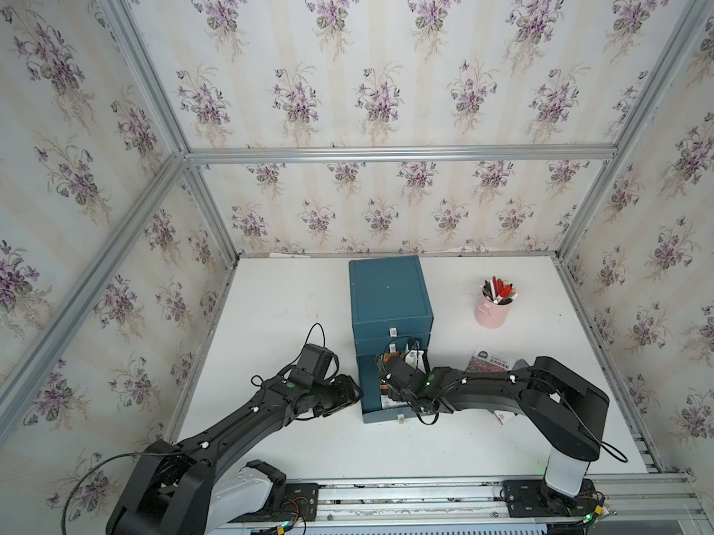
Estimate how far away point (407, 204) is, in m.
1.120
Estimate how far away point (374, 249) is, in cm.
124.8
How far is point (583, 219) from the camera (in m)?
1.136
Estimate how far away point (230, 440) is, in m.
0.477
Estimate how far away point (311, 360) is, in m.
0.677
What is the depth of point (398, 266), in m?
0.889
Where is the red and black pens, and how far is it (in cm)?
(494, 289), 100.1 cm
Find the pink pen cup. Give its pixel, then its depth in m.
(491, 315), 0.973 m
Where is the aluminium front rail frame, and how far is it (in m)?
(407, 515), 0.736 m
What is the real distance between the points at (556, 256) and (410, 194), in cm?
59.1
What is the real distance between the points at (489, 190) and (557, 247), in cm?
38.1
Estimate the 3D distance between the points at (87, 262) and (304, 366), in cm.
46.4
